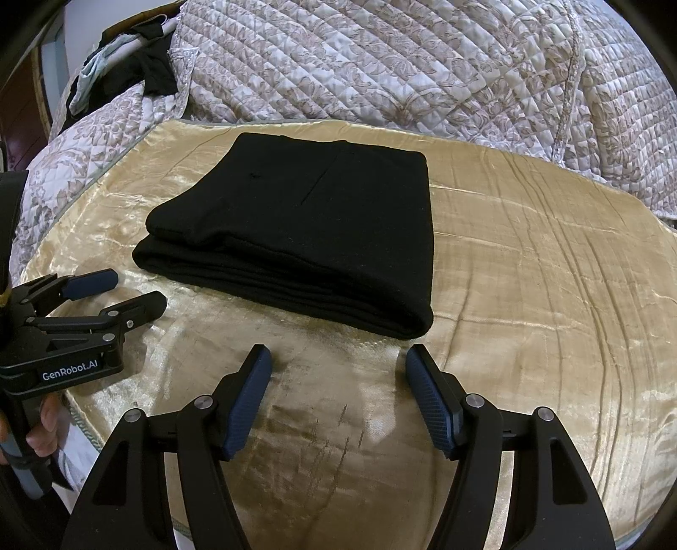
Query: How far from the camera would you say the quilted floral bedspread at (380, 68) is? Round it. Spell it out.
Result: thirty-one centimetres
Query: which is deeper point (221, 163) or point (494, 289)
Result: point (221, 163)
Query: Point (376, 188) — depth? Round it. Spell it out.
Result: seventeen centimetres
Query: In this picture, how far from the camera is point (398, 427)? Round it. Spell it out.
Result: nine centimetres
